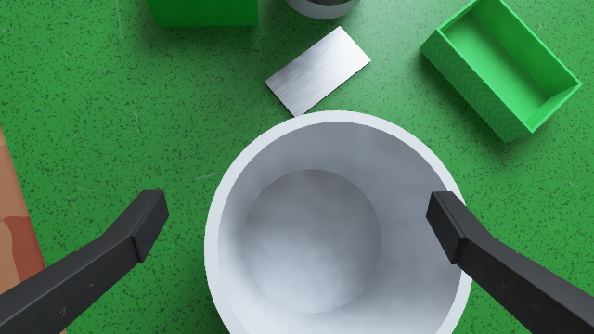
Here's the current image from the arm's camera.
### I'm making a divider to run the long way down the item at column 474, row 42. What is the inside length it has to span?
8.7 centimetres

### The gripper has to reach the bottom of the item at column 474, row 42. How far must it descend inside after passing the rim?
2.2 centimetres

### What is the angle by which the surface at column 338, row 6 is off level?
89°

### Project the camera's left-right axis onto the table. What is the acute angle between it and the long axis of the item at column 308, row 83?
41°

